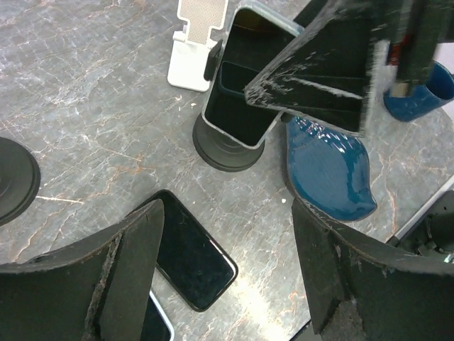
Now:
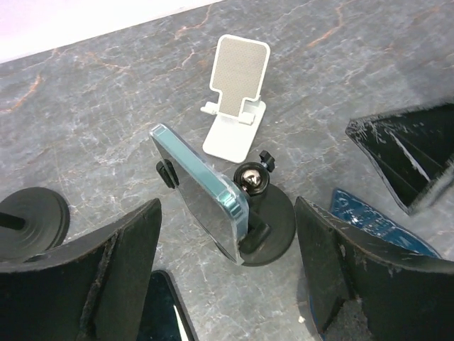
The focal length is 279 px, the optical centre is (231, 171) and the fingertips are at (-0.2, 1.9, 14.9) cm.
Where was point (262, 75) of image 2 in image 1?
[225, 5]
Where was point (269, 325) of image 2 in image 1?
[263, 211]
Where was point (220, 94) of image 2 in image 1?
[188, 22]
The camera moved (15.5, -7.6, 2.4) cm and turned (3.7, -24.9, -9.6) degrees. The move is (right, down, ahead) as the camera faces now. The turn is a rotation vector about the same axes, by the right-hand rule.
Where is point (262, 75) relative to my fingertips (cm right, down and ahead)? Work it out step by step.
Match in image 1: (225, 5)
Lens distortion: small
Corrected for the turn = (225, 5) rotated by (-3.7, 24.9, 9.6) degrees = (381, 24)
Disparity in x = 381 - 262 = 119 px
Pixels from centre = 381 - 231 = 150 px
Depth = (focal length * move right - pixels from centre * move ahead) / disparity = (279 * 15.5 - 150 * 2.4) / 119 = (4324.5 - 360) / 119 = 3964.5 / 119 = 33.3 cm
Right of the camera = (x - centre x) * depth / focal length = (262 - 231) * 33.3 / 279 = 3.7 cm
Down from the camera = (y - centre y) * depth / focal length = (75 - 171) * 33.3 / 279 = -11.5 cm
Offset = (right, down, depth) - fingertips = (3.7, -11.5, 33.3) - (-0.2, 1.9, 14.9) = (3.9, -13.4, 18.4) cm
Between the fingers? no
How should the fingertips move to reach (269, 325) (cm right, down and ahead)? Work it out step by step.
Match in image 1: (263, 211)
Lens distortion: small
Corrected for the turn = (263, 211) rotated by (-3.7, 24.9, 9.6) degrees = (392, 255)
Disparity in x = 392 - 269 = 123 px
Pixels from centre = 392 - 231 = 161 px
Depth = (focal length * move right - pixels from centre * move ahead) / disparity = (279 * 15.5 - 161 * 2.4) / 123 = (4324.5 - 386.4) / 123 = 3938.1 / 123 = 32.0 cm
Right of the camera = (x - centre x) * depth / focal length = (269 - 231) * 32.0 / 279 = 4.4 cm
Down from the camera = (y - centre y) * depth / focal length = (325 - 171) * 32.0 / 279 = 17.7 cm
Offset = (right, down, depth) - fingertips = (4.4, 17.7, 32.0) - (-0.2, 1.9, 14.9) = (4.6, 15.8, 17.1) cm
Between the fingers? no
